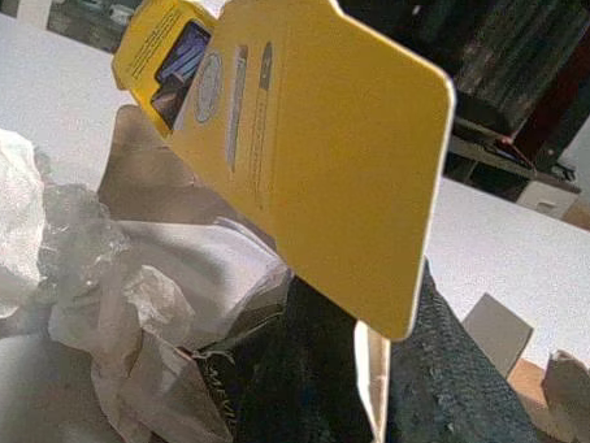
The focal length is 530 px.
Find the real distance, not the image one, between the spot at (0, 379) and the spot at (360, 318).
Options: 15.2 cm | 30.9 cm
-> 15.2 cm
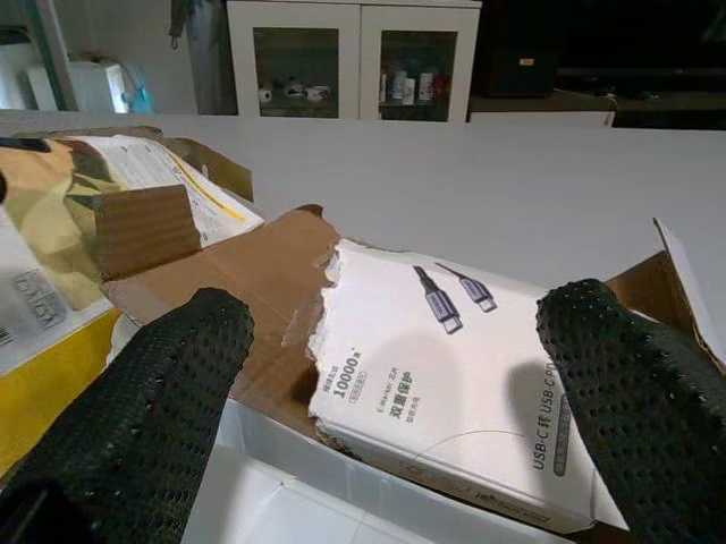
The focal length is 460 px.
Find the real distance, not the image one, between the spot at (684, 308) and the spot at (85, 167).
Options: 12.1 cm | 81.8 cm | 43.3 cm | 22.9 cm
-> 22.9 cm
